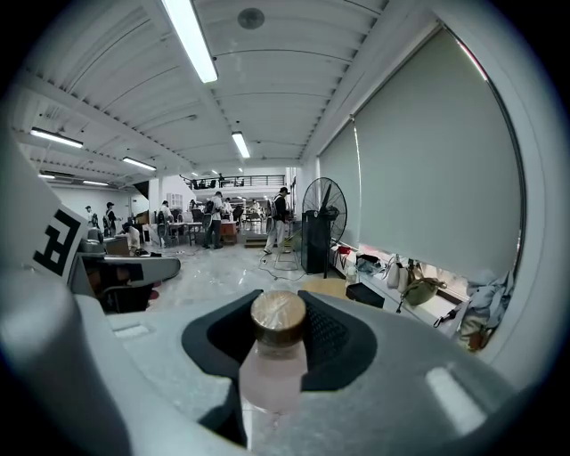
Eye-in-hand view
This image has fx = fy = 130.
Where along the depth axis is the spot at (384, 217), counting from the camera?
[A] 2.4 m
[B] 4.3 m
[C] 7.7 m
[D] 1.3 m
Answer: [D]
Determine whether the spot at (202, 260) is positioned at a distance of less than 2 m from the camera.
[A] Yes
[B] No
Answer: [B]
Relative to the camera, is the spot at (257, 204) farther off than the spot at (183, 141)?
[A] Yes
[B] No
Answer: [A]
Check whether the distance from the camera to the spot at (280, 236) is below 2 m.
[A] Yes
[B] No
Answer: [B]
Determine the distance from the spot at (302, 190) to the spot at (257, 204).
[A] 1.7 m
[B] 0.9 m
Answer: [A]
Distance of the spot at (302, 190) from camera < 6 m?
[A] No
[B] Yes
Answer: [B]
How far is the spot at (330, 239) from where the picture was taken?
[A] 0.7 m
[B] 1.4 m
[C] 3.0 m
Answer: [B]
Quick check: how far is the spot at (202, 260) from the spot at (183, 141)?
[A] 4.5 m
[B] 2.8 m
Answer: [B]
